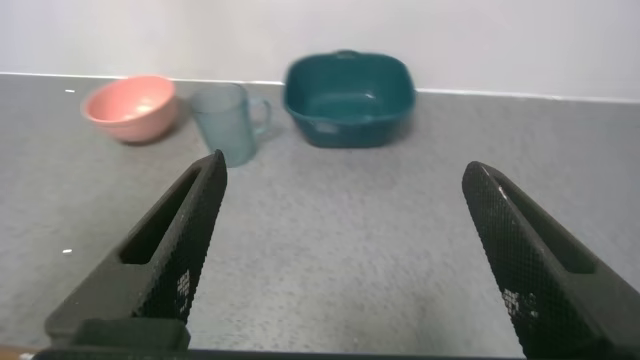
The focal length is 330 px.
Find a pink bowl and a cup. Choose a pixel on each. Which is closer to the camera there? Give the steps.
Pink bowl: at (130, 108), depth ≈ 59.9 cm
Cup: at (225, 133), depth ≈ 47.1 cm
Depths: 47.1 < 59.9
Closer to the camera: cup
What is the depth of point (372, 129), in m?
0.488
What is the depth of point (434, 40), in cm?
58.7
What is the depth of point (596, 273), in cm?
7.5
